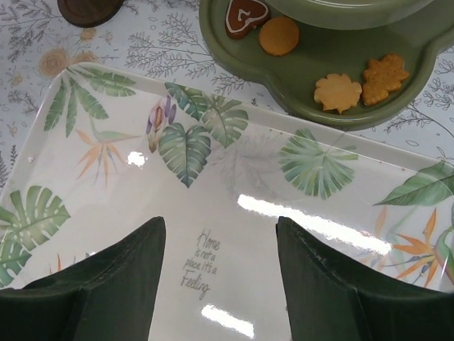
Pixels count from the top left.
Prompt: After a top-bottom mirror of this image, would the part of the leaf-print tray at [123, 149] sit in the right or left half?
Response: left

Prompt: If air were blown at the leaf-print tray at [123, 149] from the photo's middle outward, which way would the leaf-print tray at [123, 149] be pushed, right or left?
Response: left

